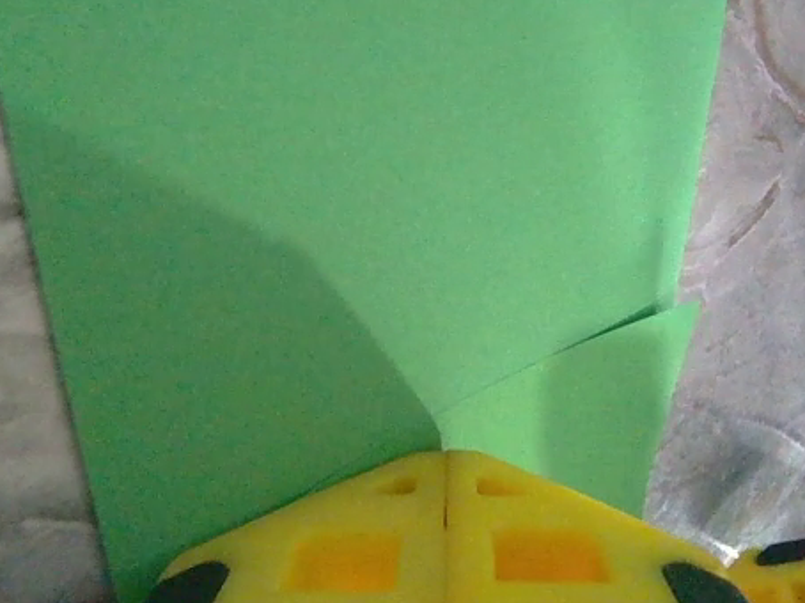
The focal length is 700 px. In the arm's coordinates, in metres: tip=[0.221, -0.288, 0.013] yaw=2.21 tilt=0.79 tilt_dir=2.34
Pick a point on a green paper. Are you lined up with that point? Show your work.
Green paper: at (353, 75)
Going straight down, the gripper lands at: (440, 493)
Error right in the image ≈ -0.014 m
Error up in the image ≈ 0.057 m
Image right, in the arm's axes = (cos(yaw), sin(yaw)) = (cos(2.21), sin(2.21)) = (-0.597, 0.803)
Image up, in the arm's axes = (-sin(yaw), cos(yaw)) = (-0.803, -0.597)
Move = error right × image right + error up × image up = -0.014 × (-0.597, 0.803) + 0.057 × (-0.803, -0.597) = (-0.037, -0.045) m
Target = tip + move = (0.221, -0.288) + (-0.037, -0.045) = (0.184, -0.333) m
Length of the move = √((-0.037)² + (-0.045)²) = 0.058 m
Lined up (within 0.02 m)? 0.058 ≥ 0.02, so no
